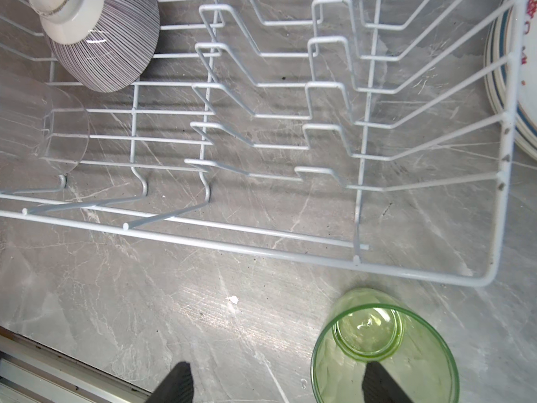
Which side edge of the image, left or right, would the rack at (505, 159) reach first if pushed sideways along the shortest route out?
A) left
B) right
B) right
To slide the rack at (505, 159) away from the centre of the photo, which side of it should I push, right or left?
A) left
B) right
A) left
